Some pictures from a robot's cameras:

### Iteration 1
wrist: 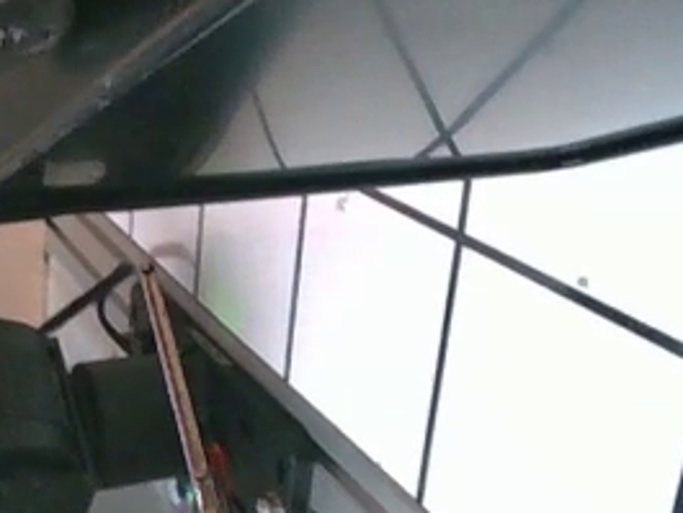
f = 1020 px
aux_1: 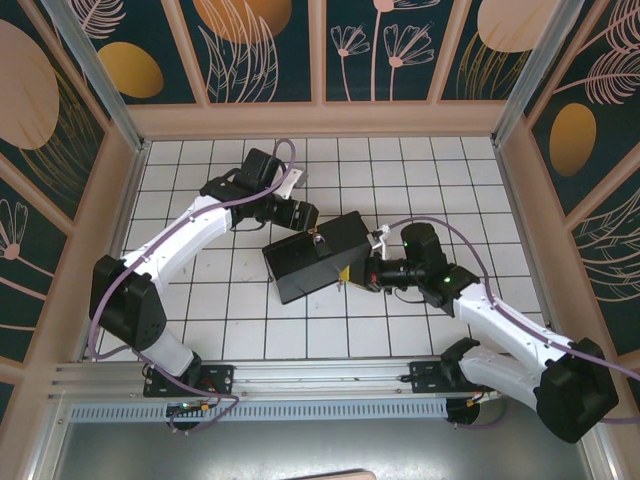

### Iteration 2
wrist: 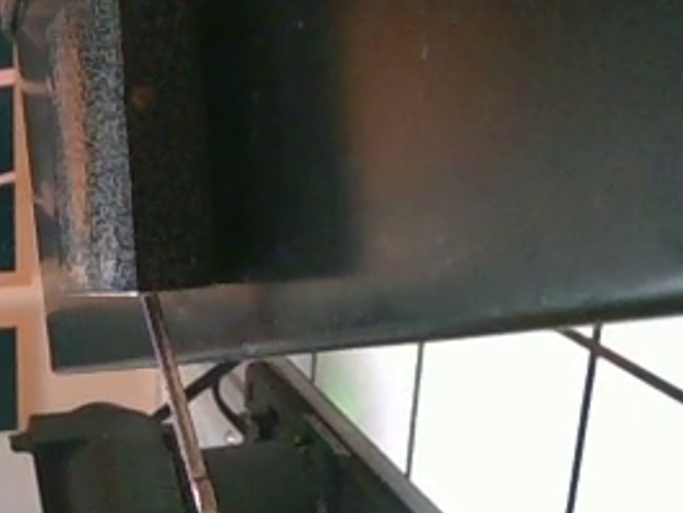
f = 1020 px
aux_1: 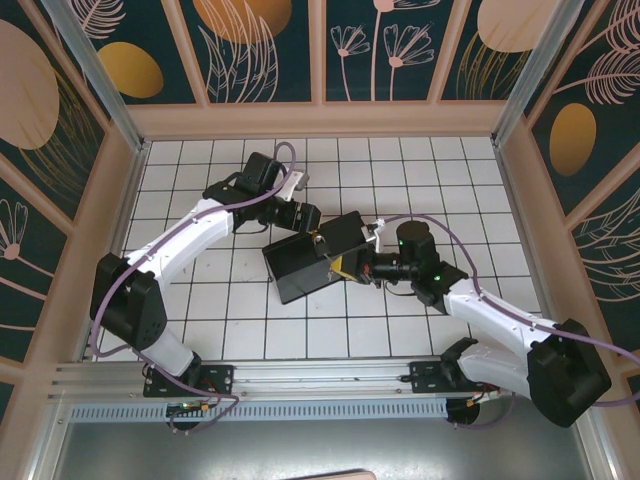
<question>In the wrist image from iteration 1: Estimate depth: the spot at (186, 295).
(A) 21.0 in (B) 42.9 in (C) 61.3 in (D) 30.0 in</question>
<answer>(A) 21.0 in</answer>
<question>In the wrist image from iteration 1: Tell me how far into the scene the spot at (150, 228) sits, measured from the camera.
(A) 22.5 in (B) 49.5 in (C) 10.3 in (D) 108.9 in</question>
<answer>(A) 22.5 in</answer>
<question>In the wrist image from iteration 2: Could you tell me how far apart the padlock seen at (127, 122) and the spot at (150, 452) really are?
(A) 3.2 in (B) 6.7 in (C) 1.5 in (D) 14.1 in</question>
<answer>(D) 14.1 in</answer>
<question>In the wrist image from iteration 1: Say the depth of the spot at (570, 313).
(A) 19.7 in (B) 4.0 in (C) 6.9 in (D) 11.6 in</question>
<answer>(D) 11.6 in</answer>
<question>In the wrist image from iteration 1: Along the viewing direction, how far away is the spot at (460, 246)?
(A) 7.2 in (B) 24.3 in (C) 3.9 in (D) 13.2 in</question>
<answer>(D) 13.2 in</answer>
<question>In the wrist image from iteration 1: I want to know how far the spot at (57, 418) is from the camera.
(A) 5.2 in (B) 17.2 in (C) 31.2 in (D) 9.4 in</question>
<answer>(B) 17.2 in</answer>
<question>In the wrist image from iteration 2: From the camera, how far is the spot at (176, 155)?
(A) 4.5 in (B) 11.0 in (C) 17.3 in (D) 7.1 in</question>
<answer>(A) 4.5 in</answer>
